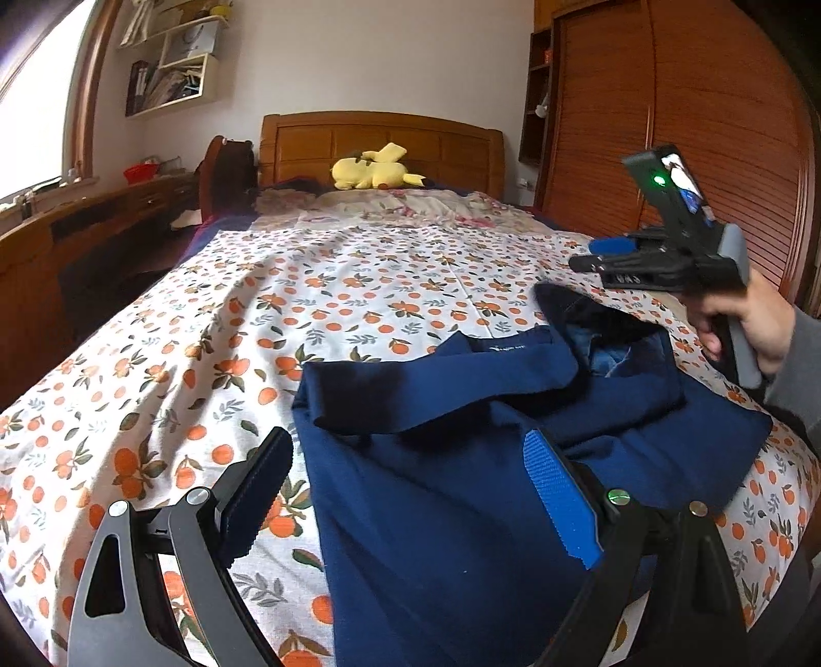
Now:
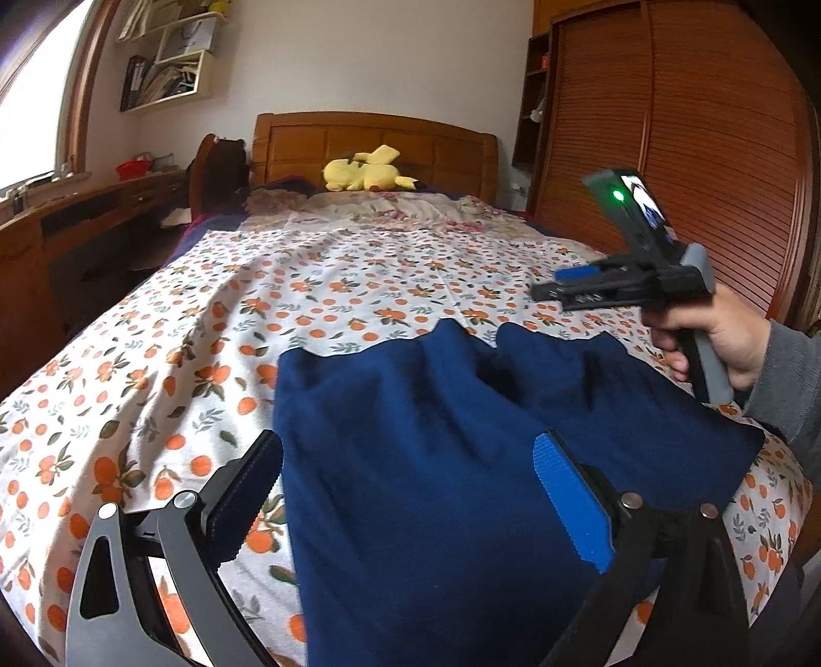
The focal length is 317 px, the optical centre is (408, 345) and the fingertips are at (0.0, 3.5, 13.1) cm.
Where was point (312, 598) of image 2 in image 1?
[337, 577]
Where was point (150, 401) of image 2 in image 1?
[170, 393]
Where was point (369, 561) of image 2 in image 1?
[391, 541]
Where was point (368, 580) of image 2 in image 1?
[391, 560]
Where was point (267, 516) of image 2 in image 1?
[289, 501]
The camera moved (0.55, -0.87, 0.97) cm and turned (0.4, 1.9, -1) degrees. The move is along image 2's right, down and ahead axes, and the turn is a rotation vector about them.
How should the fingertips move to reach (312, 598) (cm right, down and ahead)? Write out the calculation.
In image 1: (337, 577)
Lens distortion: too large to triangulate
Depth by eye ≈ 11.3 cm
Right of the camera ≈ -4.8 cm
Down from the camera ≈ 12.5 cm
Offset = (right, down, depth) − fingertips = (-4.8, 12.5, 11.3) − (0.0, 3.5, 13.1) = (-4.8, 9.0, -1.8) cm
Between the fingers? no
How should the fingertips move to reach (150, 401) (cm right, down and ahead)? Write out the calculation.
In image 1: (170, 393)
Lens distortion: too large to triangulate
Depth by eye ≈ 22.2 cm
Right of the camera ≈ -24.5 cm
Down from the camera ≈ 5.3 cm
Offset = (right, down, depth) − fingertips = (-24.5, 5.3, 22.2) − (0.0, 3.5, 13.1) = (-24.5, 1.8, 9.1) cm
Between the fingers? no
